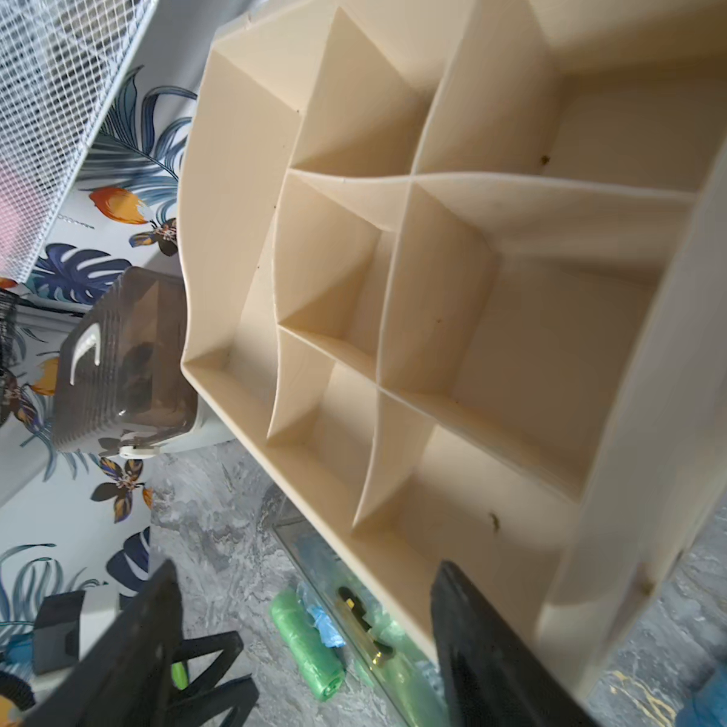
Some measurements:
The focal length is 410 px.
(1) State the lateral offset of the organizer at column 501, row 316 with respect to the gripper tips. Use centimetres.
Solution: Should be 5.8 centimetres right.
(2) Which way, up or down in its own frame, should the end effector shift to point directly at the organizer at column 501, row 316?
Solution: It's up in the gripper's frame.
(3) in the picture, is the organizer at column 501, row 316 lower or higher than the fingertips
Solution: The organizer at column 501, row 316 is higher in the picture.
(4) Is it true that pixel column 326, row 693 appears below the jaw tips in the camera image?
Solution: Yes.
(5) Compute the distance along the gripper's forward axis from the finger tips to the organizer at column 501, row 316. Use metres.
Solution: Approx. 0.055 metres.
